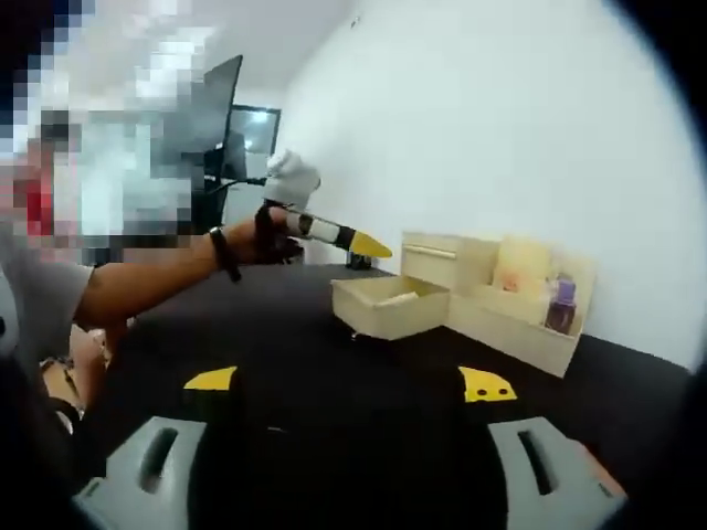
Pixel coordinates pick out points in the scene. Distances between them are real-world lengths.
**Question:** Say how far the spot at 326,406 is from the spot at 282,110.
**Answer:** Around 289.6 centimetres

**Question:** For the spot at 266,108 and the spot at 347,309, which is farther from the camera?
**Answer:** The spot at 266,108

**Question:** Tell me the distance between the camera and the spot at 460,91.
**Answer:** Around 47.7 centimetres

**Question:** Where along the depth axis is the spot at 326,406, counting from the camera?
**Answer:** Around 16.7 centimetres

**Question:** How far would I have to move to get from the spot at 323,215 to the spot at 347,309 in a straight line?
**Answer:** Around 97.7 centimetres

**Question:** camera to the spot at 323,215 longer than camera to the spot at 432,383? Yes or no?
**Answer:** Yes

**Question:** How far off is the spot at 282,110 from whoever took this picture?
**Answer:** Around 221.4 centimetres

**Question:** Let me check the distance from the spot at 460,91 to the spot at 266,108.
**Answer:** Around 252.8 centimetres

